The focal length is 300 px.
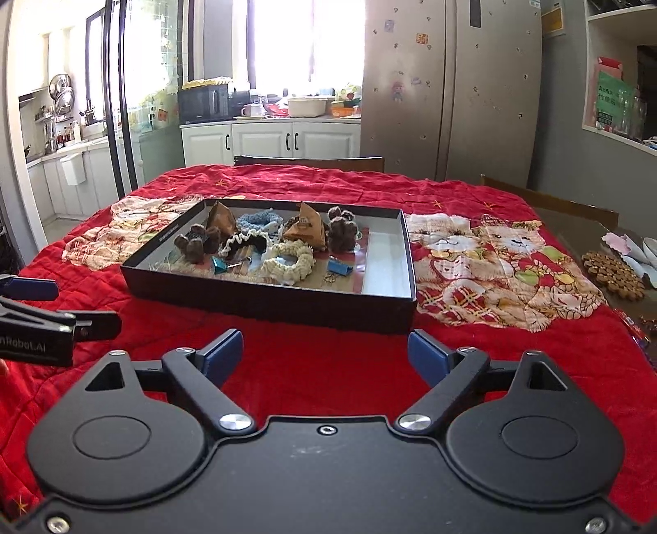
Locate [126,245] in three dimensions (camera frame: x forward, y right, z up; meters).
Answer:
(0.424, -0.327, 0.022)

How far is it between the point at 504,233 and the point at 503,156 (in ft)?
3.73

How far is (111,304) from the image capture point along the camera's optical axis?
296mm

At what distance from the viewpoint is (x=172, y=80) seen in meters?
1.90

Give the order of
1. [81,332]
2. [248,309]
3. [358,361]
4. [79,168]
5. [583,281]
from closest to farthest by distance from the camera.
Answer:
1. [81,332]
2. [358,361]
3. [248,309]
4. [583,281]
5. [79,168]

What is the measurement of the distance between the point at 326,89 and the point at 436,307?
210.1 cm

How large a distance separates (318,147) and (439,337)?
1781mm

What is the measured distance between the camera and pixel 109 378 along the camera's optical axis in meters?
0.07

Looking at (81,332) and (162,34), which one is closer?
(81,332)

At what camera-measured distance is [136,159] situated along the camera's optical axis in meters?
1.79

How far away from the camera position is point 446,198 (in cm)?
59.2

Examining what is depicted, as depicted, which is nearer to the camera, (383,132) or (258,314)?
(258,314)

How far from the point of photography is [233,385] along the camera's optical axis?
0.22 metres

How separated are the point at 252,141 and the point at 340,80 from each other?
819 mm

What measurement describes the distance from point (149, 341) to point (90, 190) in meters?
2.95

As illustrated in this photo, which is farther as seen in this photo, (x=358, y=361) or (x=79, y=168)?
(x=79, y=168)

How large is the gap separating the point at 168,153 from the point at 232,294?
231.3cm

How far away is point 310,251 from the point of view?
35.9cm

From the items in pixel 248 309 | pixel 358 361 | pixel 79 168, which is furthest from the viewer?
pixel 79 168

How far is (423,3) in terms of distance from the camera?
101.3cm

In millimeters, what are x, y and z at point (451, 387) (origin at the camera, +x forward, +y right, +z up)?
(69, 32, -33)

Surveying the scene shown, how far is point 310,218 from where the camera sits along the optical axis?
0.37 metres

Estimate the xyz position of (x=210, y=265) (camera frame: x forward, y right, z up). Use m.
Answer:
(0.364, -0.144, -0.009)
